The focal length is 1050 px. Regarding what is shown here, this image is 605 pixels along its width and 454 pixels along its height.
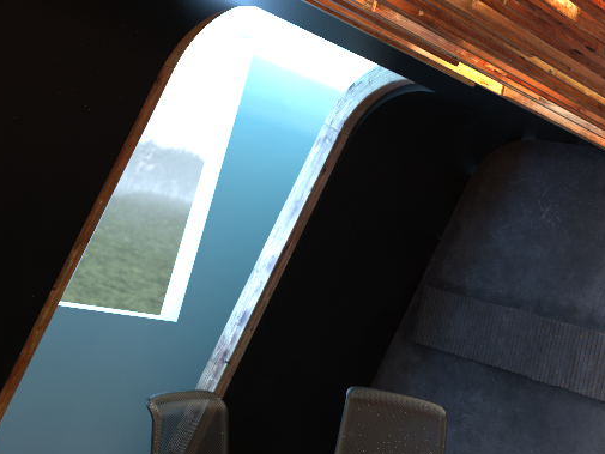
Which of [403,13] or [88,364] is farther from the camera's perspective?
[88,364]

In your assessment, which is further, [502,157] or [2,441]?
[502,157]

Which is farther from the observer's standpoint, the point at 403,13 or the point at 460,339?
the point at 460,339

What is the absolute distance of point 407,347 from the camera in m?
8.77

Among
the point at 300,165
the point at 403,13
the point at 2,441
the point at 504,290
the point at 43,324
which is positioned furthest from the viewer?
the point at 300,165

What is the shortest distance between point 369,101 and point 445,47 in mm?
2406

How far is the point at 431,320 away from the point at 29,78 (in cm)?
411

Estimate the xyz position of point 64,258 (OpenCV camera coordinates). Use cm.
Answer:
(-137, 16, 642)

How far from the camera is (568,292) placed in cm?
788

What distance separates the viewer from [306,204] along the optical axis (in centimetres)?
756

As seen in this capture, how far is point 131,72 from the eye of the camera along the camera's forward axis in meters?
6.11

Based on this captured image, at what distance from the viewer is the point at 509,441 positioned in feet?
26.3

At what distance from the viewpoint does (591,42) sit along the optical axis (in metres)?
4.10

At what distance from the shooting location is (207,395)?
4384mm

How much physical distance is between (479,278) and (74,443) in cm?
316

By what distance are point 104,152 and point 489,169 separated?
3487 mm

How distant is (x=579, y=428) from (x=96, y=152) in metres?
3.92

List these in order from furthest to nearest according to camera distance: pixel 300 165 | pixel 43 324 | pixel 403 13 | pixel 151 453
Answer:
pixel 300 165
pixel 43 324
pixel 403 13
pixel 151 453

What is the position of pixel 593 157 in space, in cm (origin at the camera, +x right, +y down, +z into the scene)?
(222, -51, 791)

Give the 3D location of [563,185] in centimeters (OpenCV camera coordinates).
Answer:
(201, -30, 804)

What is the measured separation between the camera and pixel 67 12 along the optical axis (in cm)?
567

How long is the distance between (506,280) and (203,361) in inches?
95.2

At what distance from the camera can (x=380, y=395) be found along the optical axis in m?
5.69
